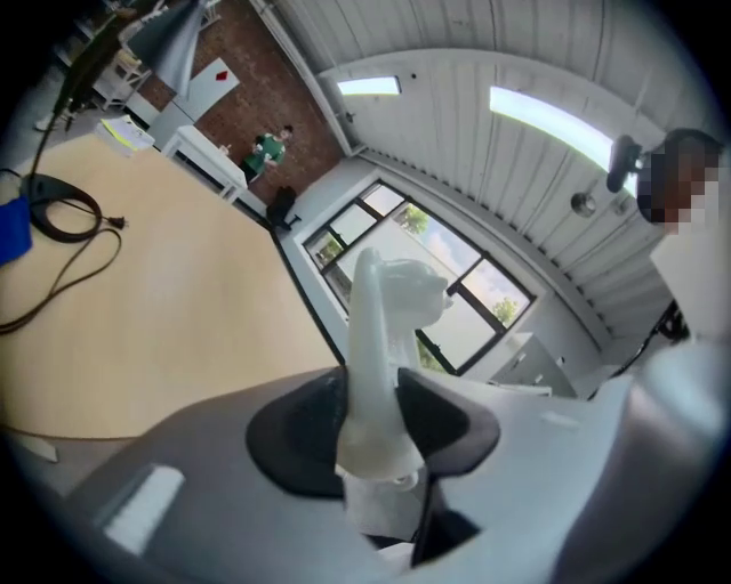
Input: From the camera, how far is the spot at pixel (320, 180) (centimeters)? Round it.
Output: 330 cm
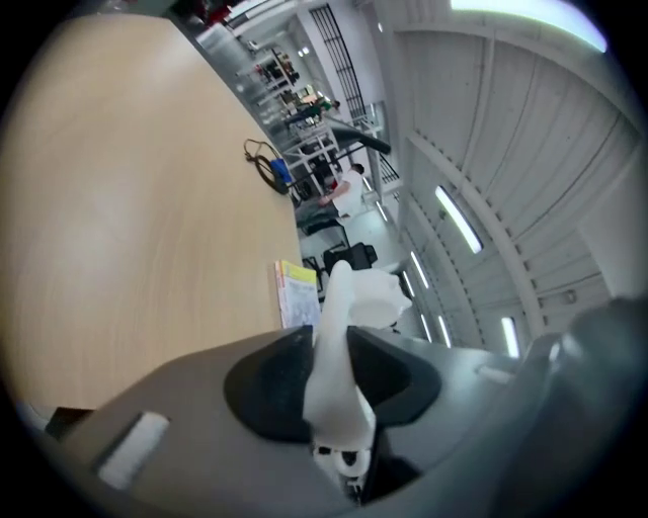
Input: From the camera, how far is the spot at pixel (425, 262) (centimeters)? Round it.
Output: 403 cm
